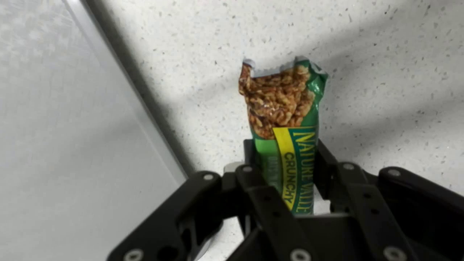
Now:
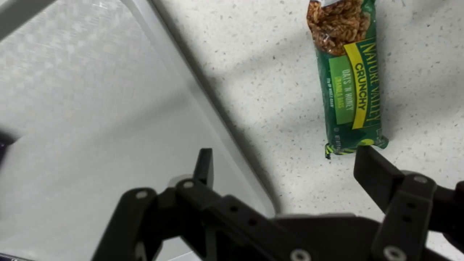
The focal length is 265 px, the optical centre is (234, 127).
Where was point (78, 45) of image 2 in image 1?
[1, 27]
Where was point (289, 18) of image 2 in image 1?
[232, 23]
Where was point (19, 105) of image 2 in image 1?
out of view
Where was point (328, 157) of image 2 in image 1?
hidden
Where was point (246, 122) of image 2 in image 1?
[186, 128]
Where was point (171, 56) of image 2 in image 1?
[100, 50]
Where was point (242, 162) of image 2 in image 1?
[177, 170]
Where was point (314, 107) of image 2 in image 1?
hidden
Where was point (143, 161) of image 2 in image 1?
[74, 160]
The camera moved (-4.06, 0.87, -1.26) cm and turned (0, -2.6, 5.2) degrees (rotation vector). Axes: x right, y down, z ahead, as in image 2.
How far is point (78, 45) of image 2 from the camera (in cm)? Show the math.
Match in image 1: (1, 27)
Lens distortion: small
Corrected for the turn = (1, 27) rotated by (0, 2.6, -5.2) degrees = (14, 51)
Parallax in x = 14 - 78 = -64 px
Pixels from centre = 14 - 234 = -220 px
Depth = (focal length · move right - pixels from centre · move ahead) / parallax = (265 · (-4.06) - (-220) · (-1.26)) / (-64) = (-1075.9 - 277.2) / (-64) = -1353.1 / (-64) = 21.1 cm
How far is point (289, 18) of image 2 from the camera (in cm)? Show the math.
Match in image 1: (232, 23)
Lens distortion: small
Corrected for the turn = (232, 23) rotated by (0, 2.6, -5.2) degrees = (235, 23)
Parallax in x = 235 - 289 = -54 px
Pixels from centre = 235 - 234 = 1 px
Depth = (focal length · move right - pixels from centre · move ahead) / parallax = (265 · (-4.06) - 1 · (-1.26)) / (-54) = (-1075.9 - (-1.26)) / (-54) = -1074.64 / (-54) = 19.9 cm
